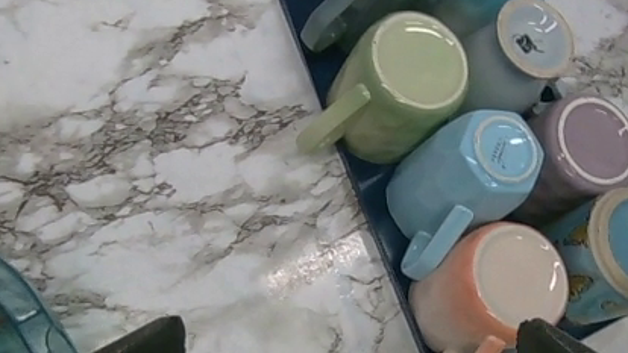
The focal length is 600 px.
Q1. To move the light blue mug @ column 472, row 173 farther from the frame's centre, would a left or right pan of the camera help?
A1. Left.

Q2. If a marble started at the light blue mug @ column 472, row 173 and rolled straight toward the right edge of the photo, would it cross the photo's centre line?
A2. No.

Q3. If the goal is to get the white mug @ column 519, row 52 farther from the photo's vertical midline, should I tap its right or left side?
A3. Left.

